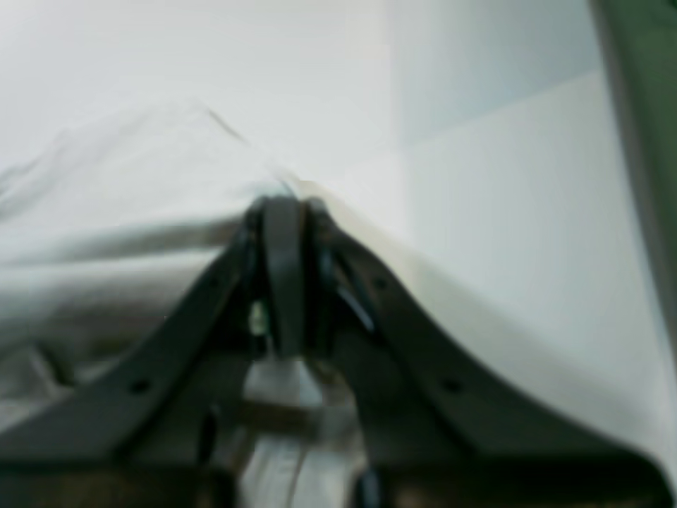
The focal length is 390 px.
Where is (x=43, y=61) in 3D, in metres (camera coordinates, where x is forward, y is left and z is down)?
(0.316, 0.261, -0.170)

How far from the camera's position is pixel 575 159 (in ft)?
0.650

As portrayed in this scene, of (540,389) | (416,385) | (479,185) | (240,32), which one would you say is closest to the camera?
(416,385)

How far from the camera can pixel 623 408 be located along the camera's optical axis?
0.146 m

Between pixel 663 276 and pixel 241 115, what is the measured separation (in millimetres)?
231

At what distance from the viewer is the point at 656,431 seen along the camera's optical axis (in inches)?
5.57

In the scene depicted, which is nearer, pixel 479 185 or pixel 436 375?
pixel 436 375

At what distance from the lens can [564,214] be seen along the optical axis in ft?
0.607

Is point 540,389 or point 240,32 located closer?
point 540,389

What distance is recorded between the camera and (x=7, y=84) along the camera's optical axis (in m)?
0.308

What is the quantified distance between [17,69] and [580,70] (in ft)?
1.421

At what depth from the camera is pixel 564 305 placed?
16.6cm

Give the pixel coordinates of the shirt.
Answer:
(61, 212)

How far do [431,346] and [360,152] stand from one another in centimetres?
16.8

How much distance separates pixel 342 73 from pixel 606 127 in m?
0.150

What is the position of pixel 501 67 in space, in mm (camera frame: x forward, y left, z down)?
(236, -94, -109)

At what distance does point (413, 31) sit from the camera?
26.5 centimetres

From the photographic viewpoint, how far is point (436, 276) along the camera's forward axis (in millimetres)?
178
